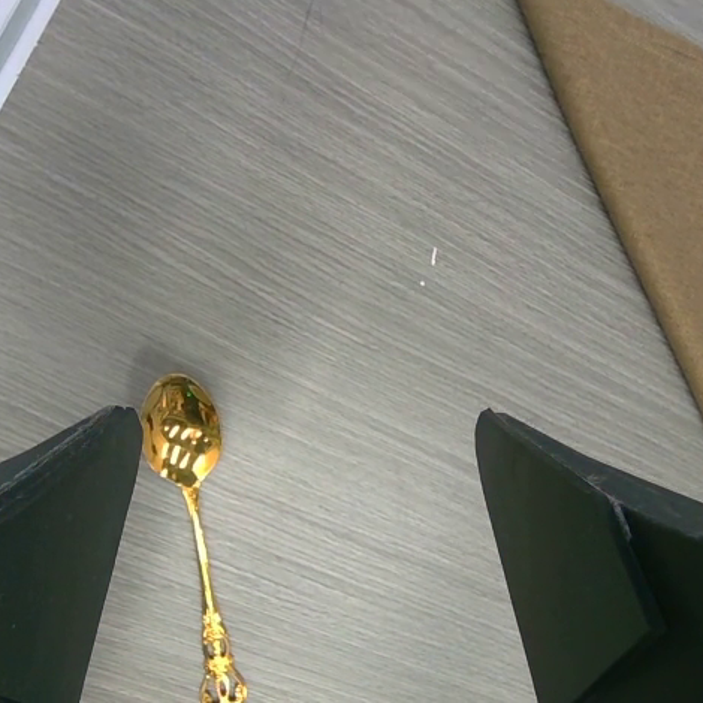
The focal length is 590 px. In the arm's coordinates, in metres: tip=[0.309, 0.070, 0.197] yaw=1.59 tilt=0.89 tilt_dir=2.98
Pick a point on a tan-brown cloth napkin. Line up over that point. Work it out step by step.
Tan-brown cloth napkin: pixel (685, 135)
Where the gripper would land: (239, 379)
Gap right in the picture ≈ 0.291 m
Gap up in the picture ≈ 0.155 m
Picture right, in the arm's axes = (cos(yaw), sin(yaw)) = (cos(1.59), sin(1.59)) = (-0.019, 1.000)
Picture up, in the arm's axes = (-sin(yaw), cos(yaw)) = (-1.000, -0.019)
Move = gap right · picture right + gap up · picture up = 0.291 · (-0.019, 1.000) + 0.155 · (-1.000, -0.019) = (-0.161, 0.288) m
Target = tip + move = (0.309, 0.070) + (-0.161, 0.288) = (0.148, 0.358) m
Length of the move = √((-0.161)² + 0.288²) = 0.330 m
Lined up already (within 0.02 m)? 0.330 ≥ 0.02, so no
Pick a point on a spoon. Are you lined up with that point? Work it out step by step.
Spoon: pixel (180, 419)
Where the gripper would land: (239, 379)
Gap right in the picture ≈ -0.032 m
Gap up in the picture ≈ -0.016 m
Picture right, in the arm's axes = (cos(yaw), sin(yaw)) = (cos(1.59), sin(1.59)) = (-0.019, 1.000)
Picture up, in the arm's axes = (-sin(yaw), cos(yaw)) = (-1.000, -0.019)
Move = gap right · picture right + gap up · picture up = -0.032 · (-0.019, 1.000) + (-0.016) · (-1.000, -0.019) = (0.017, -0.032) m
Target = tip + move = (0.309, 0.070) + (0.017, -0.032) = (0.326, 0.038) m
Length of the move = √(0.017² + (-0.032)²) = 0.036 m
Lined up (within 0.02 m)? 0.036 ≥ 0.02, so no
